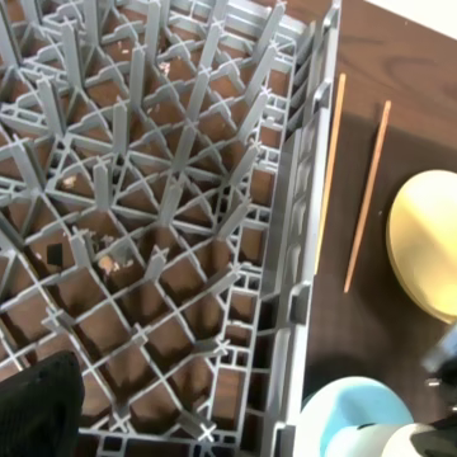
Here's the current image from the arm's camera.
- end effector to the yellow plate at (453, 255) axial (millimeters): 349
- sideways offset of the yellow plate at (453, 255) from fingertips (millimeters): 209 right
